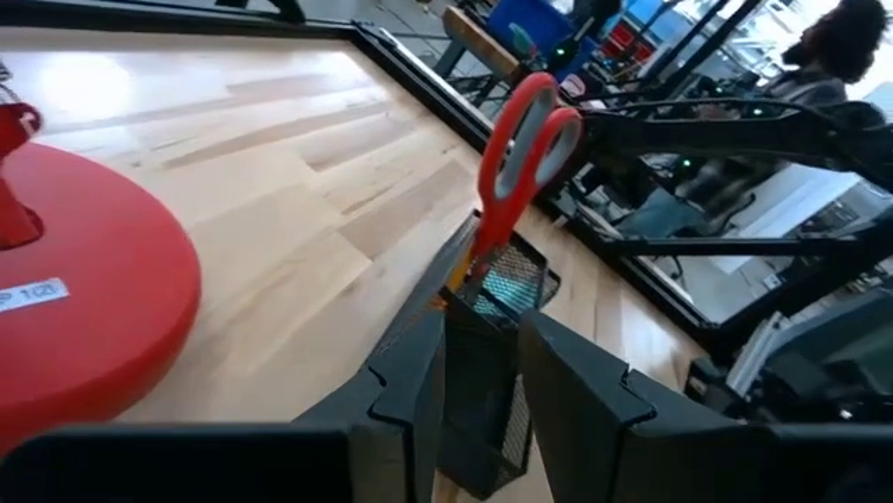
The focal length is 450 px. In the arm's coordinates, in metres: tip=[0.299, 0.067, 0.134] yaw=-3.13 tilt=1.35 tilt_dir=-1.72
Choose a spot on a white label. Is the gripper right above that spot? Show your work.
White label: at (23, 295)
Spot straight below the gripper: below the image
Error right in the image ≈ -0.124 m
Error up in the image ≈ 0.051 m
Image right, in the arm's axes = (cos(yaw), sin(yaw)) = (cos(-3.13), sin(-3.13)) = (-1.000, -0.012)
Image up, in the arm's axes = (-sin(yaw), cos(yaw)) = (0.012, -1.000)
Move = error right · image right + error up · image up = -0.124 · (-1.000, -0.012) + 0.051 · (0.012, -1.000) = (0.125, -0.050) m
New position = tip + move = (0.299, 0.067) + (0.125, -0.050) = (0.424, 0.017) m
Distance to move = √(0.125² + (-0.050)²) = 0.135 m
Lined up (within 0.02 m)? 0.135 ≥ 0.02, so no
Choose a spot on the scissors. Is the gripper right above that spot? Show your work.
Scissors: at (544, 127)
Spot straight below the gripper: below the image
Error right in the image ≈ 0.036 m
Error up in the image ≈ 0.156 m
Image right, in the arm's axes = (cos(yaw), sin(yaw)) = (cos(-3.13), sin(-3.13)) = (-1.000, -0.012)
Image up, in the arm's axes = (-sin(yaw), cos(yaw)) = (0.012, -1.000)
Move = error right · image right + error up · image up = 0.036 · (-1.000, -0.012) + 0.156 · (0.012, -1.000) = (-0.034, -0.156) m
New position = tip + move = (0.299, 0.067) + (-0.034, -0.156) = (0.265, -0.089) m
Distance to move = √((-0.034)² + (-0.156)²) = 0.160 m
Lined up (within 0.02 m)? 0.160 ≥ 0.02, so no
